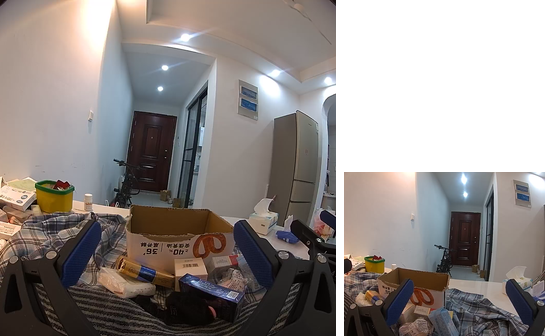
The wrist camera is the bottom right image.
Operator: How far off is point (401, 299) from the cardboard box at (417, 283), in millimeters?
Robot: Around 327 millimeters.
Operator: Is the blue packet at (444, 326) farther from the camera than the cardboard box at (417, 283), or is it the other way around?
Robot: The cardboard box.
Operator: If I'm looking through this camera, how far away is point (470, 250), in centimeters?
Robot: Around 421.9 centimeters.
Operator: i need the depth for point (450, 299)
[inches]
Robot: Around 14.5 inches.
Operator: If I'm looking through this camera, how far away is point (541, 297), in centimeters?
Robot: Around 26.3 centimeters.
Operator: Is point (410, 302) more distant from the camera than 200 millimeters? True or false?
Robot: True.
